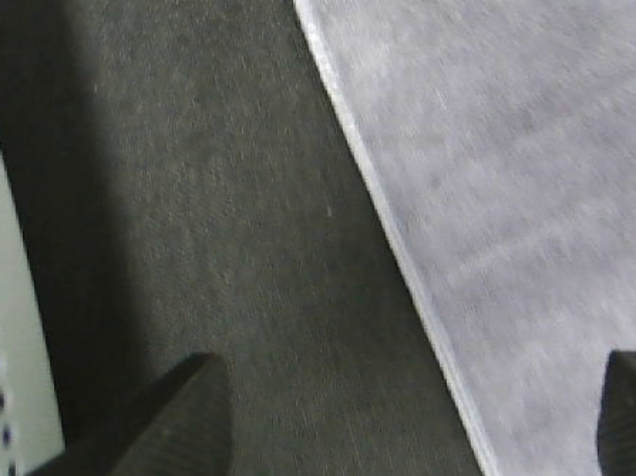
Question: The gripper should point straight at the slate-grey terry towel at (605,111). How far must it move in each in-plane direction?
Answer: 0.065 metres to the right and 0.024 metres up

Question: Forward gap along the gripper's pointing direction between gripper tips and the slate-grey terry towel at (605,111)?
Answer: roughly 0.126 metres

